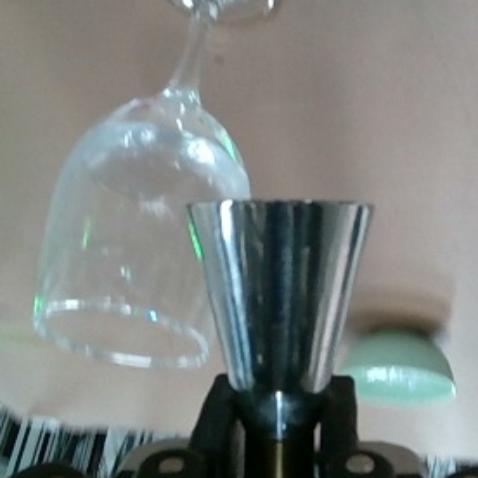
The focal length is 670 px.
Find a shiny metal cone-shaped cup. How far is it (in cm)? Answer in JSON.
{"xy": [277, 258], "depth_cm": 12.8}
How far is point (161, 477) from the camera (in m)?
0.115
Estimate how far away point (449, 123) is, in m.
0.433
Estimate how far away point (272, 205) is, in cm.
12.6
